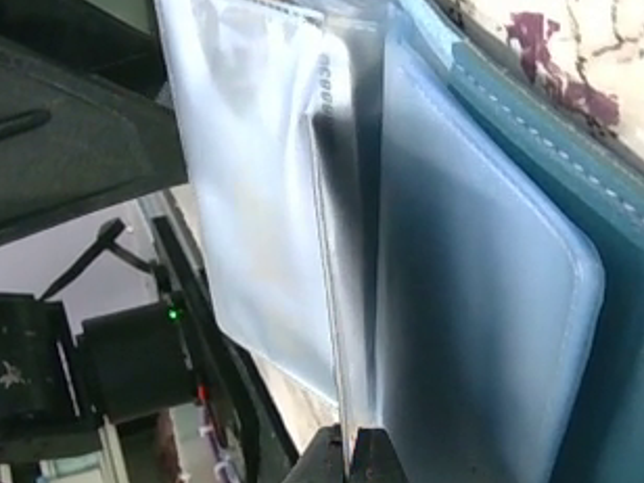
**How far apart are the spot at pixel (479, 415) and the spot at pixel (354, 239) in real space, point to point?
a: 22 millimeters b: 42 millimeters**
b

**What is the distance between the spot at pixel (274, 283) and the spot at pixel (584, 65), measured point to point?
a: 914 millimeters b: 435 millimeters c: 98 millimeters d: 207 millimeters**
c

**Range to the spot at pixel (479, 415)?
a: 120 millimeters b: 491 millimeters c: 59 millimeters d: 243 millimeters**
a

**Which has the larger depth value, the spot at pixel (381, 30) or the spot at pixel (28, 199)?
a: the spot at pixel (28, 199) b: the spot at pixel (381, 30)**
a

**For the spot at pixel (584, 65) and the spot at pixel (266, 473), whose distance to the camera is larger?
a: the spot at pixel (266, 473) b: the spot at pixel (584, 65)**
a

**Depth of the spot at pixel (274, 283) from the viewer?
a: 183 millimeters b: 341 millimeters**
a

